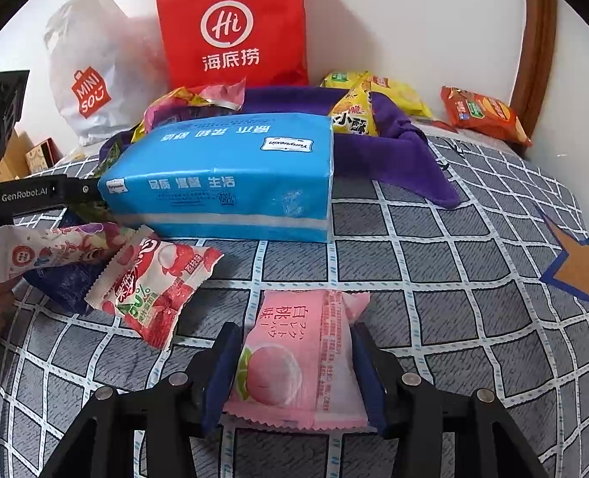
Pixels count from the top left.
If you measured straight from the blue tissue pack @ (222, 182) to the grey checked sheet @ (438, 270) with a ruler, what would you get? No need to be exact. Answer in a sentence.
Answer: The blue tissue pack @ (222, 182) and the grey checked sheet @ (438, 270) sit about 135 mm from each other.
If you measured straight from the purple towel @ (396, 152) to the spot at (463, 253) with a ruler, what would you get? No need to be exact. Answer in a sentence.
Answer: The purple towel @ (396, 152) and the spot at (463, 253) sit about 94 mm from each other.
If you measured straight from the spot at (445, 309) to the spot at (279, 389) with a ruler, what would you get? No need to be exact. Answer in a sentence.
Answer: The spot at (445, 309) and the spot at (279, 389) sit about 100 mm from each other.
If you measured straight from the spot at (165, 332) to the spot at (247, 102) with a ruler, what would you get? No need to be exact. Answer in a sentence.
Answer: The spot at (165, 332) and the spot at (247, 102) sit about 356 mm from each other.
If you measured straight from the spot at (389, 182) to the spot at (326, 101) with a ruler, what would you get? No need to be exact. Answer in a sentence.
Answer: The spot at (389, 182) and the spot at (326, 101) sit about 207 mm from each other.
